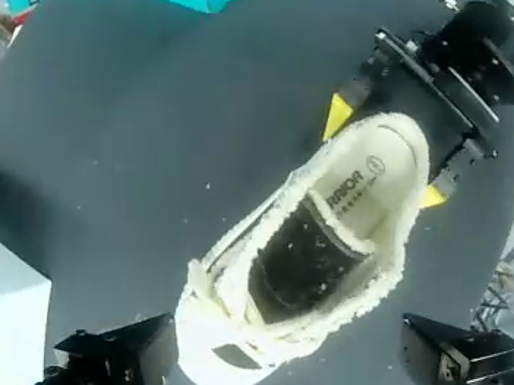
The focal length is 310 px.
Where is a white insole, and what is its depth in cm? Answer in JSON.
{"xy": [365, 186], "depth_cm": 23.1}
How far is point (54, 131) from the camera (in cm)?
24.9
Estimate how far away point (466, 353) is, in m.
0.06
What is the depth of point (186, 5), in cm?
25.2
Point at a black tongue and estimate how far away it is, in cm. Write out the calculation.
Location: (302, 265)
Opposite edges: (259, 310), (332, 230)
Span in pixels = √((332 − 259)² + (310 − 230)²) = 108 px
Physical span ≈ 6.6 cm
Distance from the camera = focal length × physical span / span in pixels = 310 × 6.6 / 108 = 18.9 cm
